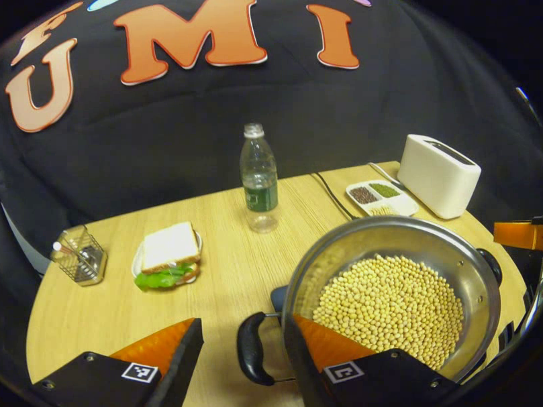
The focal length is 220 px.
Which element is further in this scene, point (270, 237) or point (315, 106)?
point (315, 106)

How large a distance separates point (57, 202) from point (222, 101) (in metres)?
0.653

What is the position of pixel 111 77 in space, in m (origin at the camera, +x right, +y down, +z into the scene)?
(-0.336, -0.338, 0.288)

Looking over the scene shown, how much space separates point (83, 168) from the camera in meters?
0.407

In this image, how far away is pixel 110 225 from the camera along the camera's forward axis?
17.92 inches

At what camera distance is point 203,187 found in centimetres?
57.2

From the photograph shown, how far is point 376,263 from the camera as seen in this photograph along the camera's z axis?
255 mm

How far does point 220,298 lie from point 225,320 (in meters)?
0.044

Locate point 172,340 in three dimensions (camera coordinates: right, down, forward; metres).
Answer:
(-0.056, 0.094, 0.092)

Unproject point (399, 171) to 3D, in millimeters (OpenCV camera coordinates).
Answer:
(337, -97, 476)

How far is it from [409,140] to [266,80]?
14.60 inches

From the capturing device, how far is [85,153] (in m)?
0.383

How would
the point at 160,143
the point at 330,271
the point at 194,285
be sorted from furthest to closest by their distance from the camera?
the point at 160,143, the point at 194,285, the point at 330,271

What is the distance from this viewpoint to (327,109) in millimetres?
527

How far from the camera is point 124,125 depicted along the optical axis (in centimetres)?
38.5

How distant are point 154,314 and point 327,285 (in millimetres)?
266

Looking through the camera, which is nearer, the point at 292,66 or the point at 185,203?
the point at 292,66

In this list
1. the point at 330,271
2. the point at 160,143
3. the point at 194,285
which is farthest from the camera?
the point at 160,143

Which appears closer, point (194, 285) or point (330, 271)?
point (330, 271)

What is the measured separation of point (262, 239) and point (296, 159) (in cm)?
31.0

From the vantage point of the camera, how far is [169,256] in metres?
0.306

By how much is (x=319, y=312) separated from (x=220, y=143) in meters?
0.472

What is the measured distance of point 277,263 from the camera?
344mm
